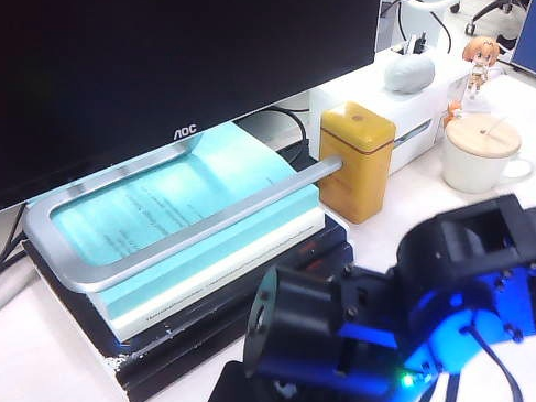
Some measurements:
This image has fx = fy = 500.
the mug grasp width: 4 in
